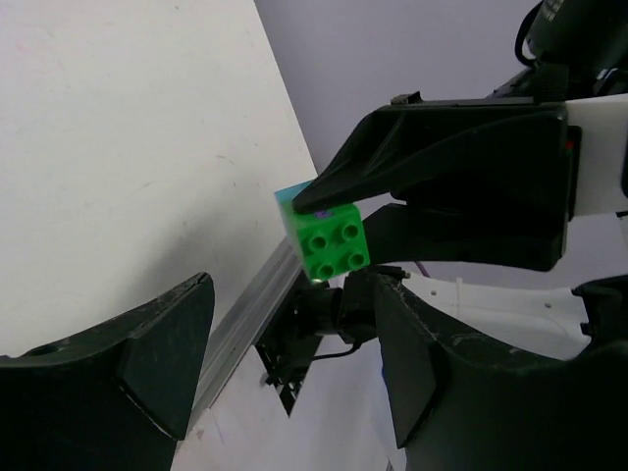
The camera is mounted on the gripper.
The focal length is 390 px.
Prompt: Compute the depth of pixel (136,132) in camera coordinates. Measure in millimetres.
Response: Approx. 338 mm

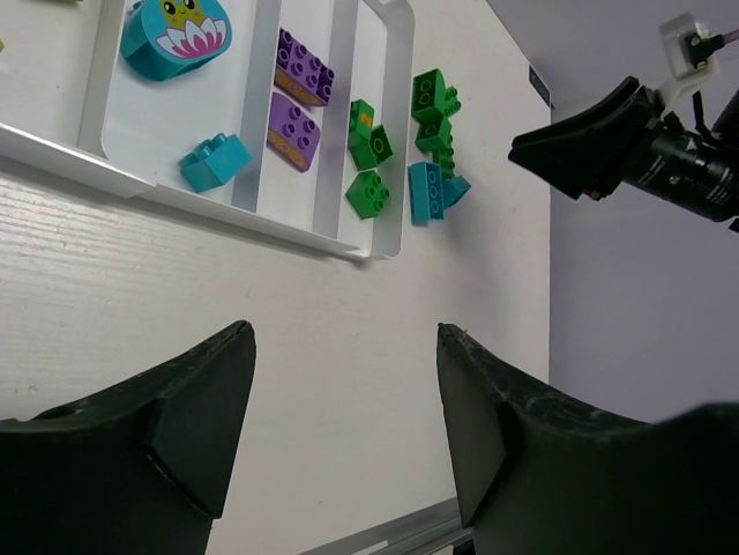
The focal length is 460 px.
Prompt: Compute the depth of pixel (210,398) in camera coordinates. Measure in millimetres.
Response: Approx. 107 mm

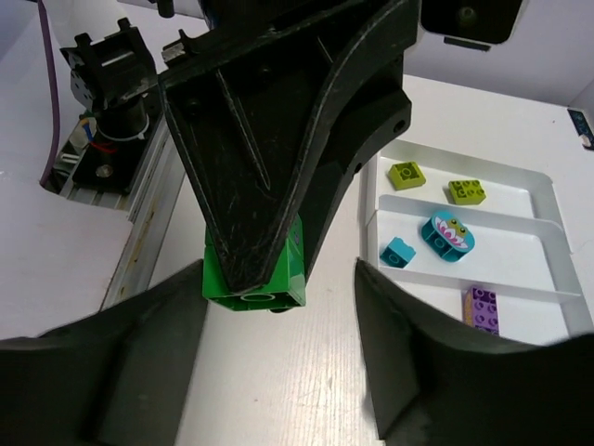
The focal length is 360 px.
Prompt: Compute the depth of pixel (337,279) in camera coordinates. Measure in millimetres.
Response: Approx. 441 mm

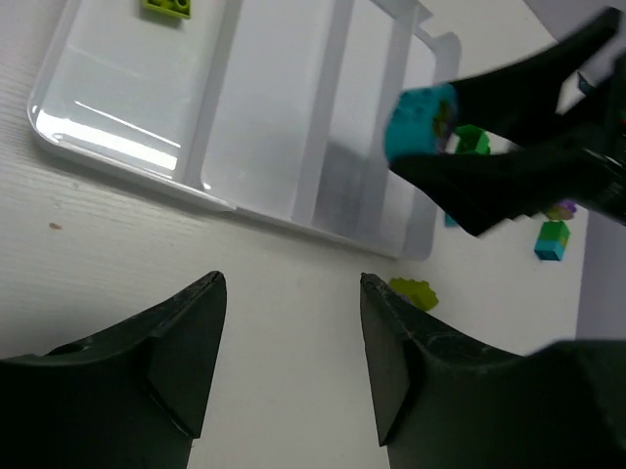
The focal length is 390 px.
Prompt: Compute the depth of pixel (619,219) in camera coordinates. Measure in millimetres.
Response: Approx. 232 mm

